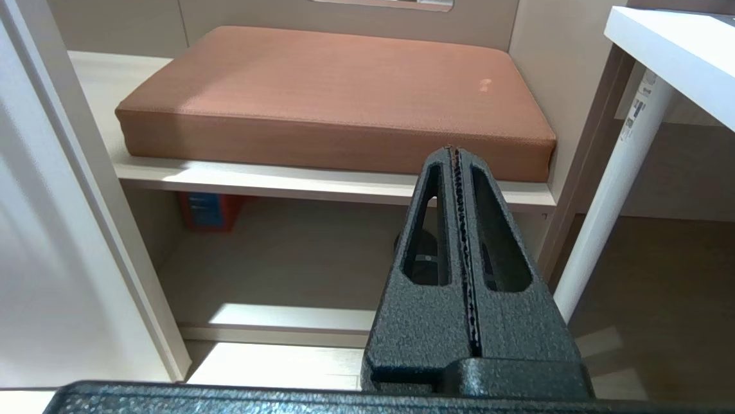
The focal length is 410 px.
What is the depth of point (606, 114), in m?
0.55
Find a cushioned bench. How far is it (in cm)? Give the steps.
Location: (335, 89)
Opposite edges: (137, 88), (543, 115)
Size in pixels = √((543 − 137)² + (115 − 88)²) = 407 px
Physical size ≈ 65.6 cm
Distance from the camera = focal length × physical size ÷ size in pixels = 410 × 65.6 ÷ 407 = 66.1 cm
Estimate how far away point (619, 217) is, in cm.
124.4
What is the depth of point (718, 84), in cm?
30.4
